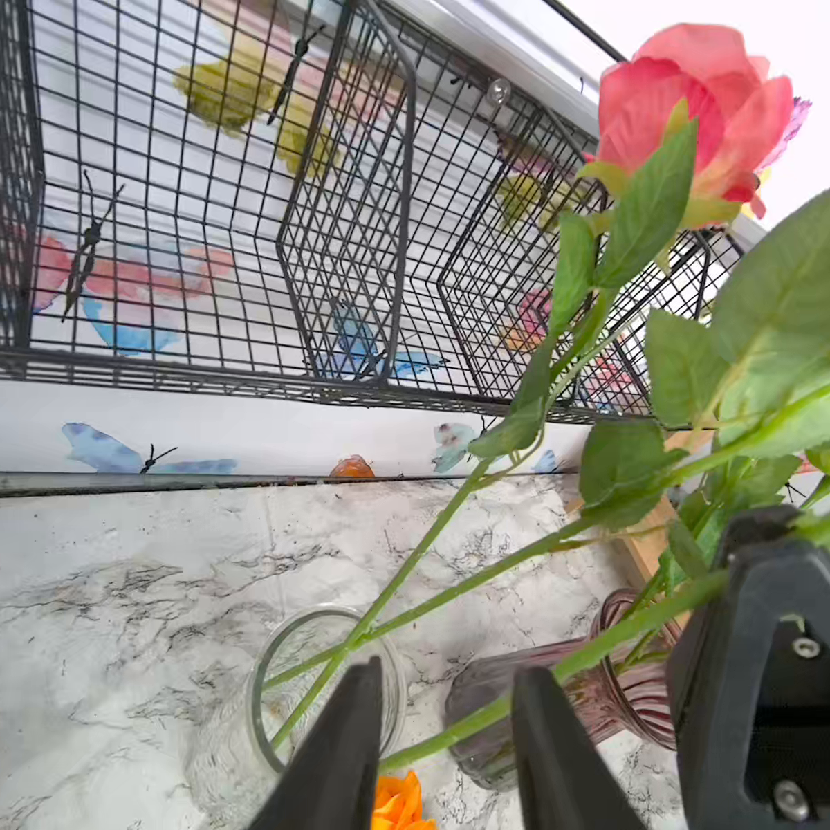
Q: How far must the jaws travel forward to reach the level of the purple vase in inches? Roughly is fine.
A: 5 inches.
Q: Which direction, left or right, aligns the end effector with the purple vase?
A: Right.
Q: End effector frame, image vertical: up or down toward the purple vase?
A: Down.
